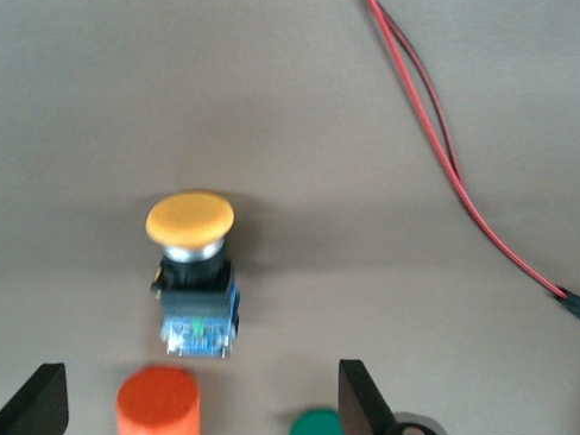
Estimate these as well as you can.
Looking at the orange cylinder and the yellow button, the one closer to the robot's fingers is the yellow button.
